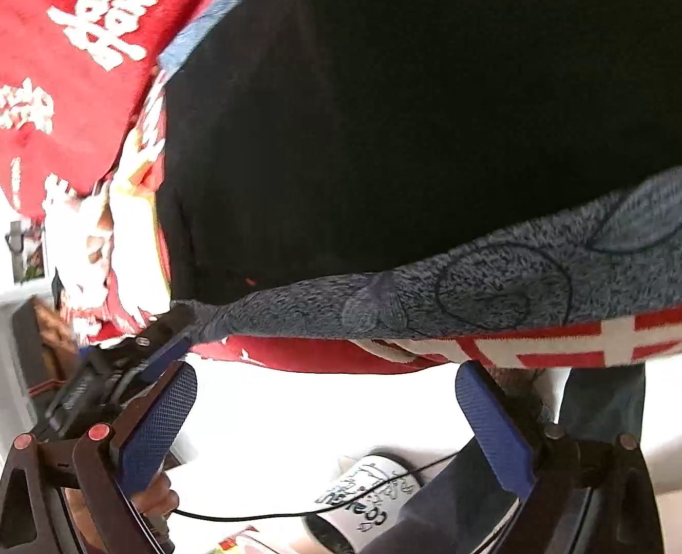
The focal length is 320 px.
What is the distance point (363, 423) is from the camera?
841 mm

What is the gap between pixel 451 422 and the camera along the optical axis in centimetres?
67.1

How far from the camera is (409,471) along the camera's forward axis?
75.0 centimetres

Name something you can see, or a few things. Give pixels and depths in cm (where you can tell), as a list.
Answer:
- pale floor [282,417]
- white patterned bin [363,504]: 65.9 cm

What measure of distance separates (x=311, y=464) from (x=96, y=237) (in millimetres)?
1069

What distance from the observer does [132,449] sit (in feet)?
0.198

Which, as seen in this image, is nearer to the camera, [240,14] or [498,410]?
[498,410]

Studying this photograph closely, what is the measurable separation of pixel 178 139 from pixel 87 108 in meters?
0.455

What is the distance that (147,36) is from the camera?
293 mm

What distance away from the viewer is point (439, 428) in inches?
27.17

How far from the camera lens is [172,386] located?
0.295ft

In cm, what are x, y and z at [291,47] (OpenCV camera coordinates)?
(-2.7, -12.9, 14.2)

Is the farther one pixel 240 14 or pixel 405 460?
pixel 405 460

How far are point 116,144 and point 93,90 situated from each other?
0.193 metres

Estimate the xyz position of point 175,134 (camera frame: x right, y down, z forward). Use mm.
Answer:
(-161, -140, 256)

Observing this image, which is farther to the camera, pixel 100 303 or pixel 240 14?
pixel 100 303

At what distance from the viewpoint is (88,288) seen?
864mm

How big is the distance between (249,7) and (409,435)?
2.912 feet
